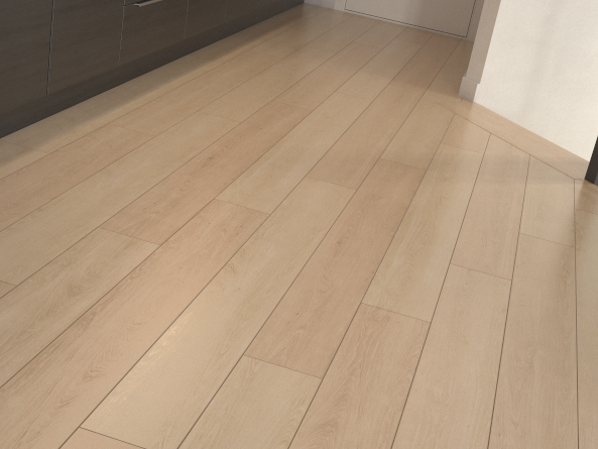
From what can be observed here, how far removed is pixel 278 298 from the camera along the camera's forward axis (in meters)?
2.18

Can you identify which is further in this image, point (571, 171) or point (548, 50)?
point (548, 50)

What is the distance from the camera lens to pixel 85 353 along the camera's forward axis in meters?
1.84

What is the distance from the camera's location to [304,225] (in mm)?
2604

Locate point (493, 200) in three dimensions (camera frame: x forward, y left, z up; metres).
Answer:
(3.07, -0.67, 0.08)

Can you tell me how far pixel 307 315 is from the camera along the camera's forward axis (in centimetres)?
213

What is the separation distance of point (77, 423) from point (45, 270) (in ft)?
1.88

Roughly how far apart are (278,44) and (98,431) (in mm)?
3321

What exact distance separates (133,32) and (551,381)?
7.00 ft

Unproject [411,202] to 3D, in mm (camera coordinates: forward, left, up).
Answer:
(2919, -371, 73)

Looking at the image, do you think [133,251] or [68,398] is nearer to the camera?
[68,398]

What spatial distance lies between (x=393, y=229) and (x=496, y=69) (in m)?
1.86

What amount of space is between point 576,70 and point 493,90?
1.77ft

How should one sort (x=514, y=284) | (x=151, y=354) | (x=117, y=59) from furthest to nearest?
(x=117, y=59) > (x=514, y=284) > (x=151, y=354)

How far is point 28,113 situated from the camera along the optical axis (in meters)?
2.94

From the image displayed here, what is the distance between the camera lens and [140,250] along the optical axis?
2.29 meters

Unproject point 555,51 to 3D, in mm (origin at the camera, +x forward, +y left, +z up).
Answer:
(4383, -1275, 858)

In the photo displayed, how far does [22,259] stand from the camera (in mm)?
2145

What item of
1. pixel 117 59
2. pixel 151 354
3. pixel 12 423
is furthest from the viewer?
pixel 117 59

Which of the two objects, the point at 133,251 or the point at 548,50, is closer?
the point at 133,251

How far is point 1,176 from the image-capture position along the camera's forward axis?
8.40 ft

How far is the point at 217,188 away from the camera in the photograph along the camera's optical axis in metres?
2.75

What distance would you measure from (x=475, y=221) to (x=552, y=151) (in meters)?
1.05
